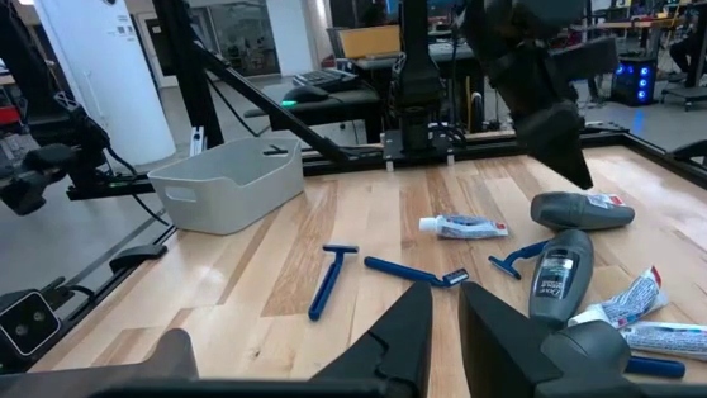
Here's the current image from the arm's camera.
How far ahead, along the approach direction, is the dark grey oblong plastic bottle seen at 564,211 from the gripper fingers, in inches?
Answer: 13.1 in
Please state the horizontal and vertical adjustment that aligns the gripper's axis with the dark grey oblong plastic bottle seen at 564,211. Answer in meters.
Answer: right: 0.162 m, then down: 0.085 m
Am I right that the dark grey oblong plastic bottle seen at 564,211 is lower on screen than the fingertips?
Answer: no
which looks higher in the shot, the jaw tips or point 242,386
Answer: the jaw tips
